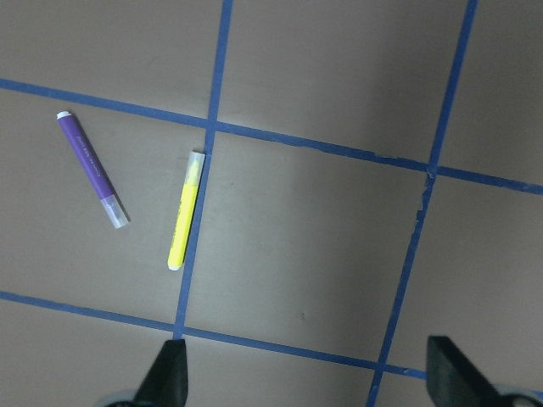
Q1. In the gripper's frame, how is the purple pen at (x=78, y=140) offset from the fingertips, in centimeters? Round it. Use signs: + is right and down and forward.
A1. [-22, -10, 26]

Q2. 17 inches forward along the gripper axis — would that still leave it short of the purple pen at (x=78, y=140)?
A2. No.

